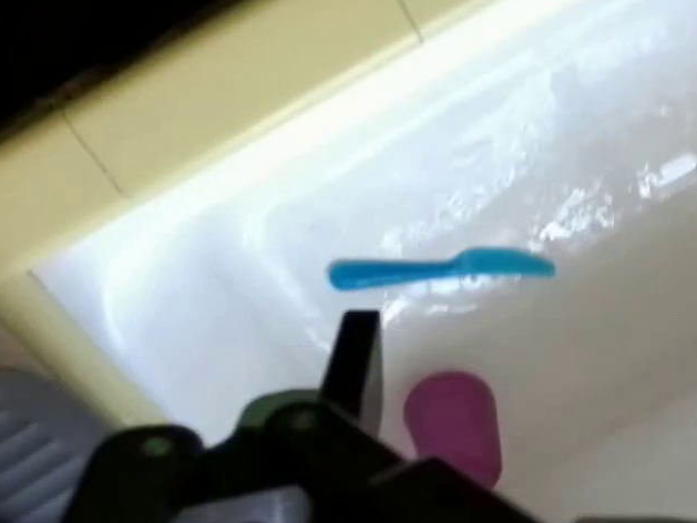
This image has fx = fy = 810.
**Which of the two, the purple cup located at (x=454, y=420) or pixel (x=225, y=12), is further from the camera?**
the purple cup located at (x=454, y=420)

